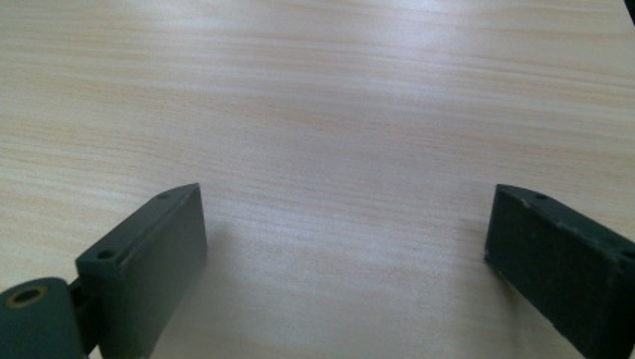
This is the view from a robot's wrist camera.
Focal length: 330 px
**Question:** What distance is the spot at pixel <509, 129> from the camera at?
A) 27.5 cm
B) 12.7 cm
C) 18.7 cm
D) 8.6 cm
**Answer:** B

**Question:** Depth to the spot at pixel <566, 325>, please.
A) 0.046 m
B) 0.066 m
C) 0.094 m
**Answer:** B

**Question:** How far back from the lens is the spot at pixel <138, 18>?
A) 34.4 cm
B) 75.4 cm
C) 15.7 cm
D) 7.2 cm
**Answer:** C

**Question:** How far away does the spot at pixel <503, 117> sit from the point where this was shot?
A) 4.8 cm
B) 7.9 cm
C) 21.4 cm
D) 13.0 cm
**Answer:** D

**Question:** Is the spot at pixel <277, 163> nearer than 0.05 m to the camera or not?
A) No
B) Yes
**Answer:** A

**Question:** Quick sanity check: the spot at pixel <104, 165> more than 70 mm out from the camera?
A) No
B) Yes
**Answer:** B

